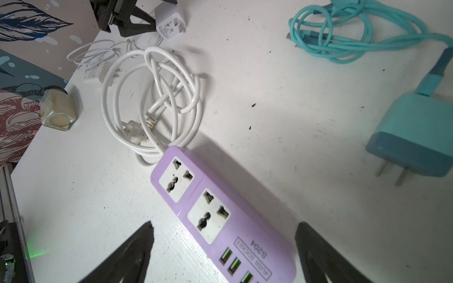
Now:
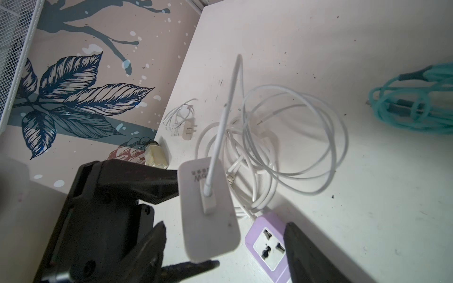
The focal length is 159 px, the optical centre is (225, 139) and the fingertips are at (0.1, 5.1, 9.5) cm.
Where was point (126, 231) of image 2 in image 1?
out of view
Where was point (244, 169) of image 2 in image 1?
[168, 111]
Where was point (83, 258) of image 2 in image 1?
out of view
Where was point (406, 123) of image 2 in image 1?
[314, 47]
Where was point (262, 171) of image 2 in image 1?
[186, 109]
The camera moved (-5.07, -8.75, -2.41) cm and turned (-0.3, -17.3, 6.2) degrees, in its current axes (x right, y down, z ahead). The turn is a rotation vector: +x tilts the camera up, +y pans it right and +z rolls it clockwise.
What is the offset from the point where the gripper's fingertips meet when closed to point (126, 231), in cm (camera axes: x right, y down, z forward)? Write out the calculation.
Same point in image 1: out of view, so can't triangulate
Depth by eye ≈ 13.3 cm
Right of the camera ≈ -8.3 cm
Down from the camera ≈ 7.2 cm
Offset = (right, down, depth) - fingertips = (-8.3, 7.2, 13.3) - (0.1, 5.1, 9.5) = (-8.4, 2.1, 3.8) cm
Is that point where the fingertips would close? no
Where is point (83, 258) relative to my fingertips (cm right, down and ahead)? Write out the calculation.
Same point in image 1: out of view, so can't triangulate
Depth by eye ≈ 9.6 cm
Right of the camera ≈ -8.6 cm
Down from the camera ≈ 6.7 cm
Offset = (right, down, depth) - fingertips = (-8.6, 6.7, 9.6) - (0.1, 5.1, 9.5) = (-8.7, 1.6, 0.1) cm
Is that point where the fingertips would close? no
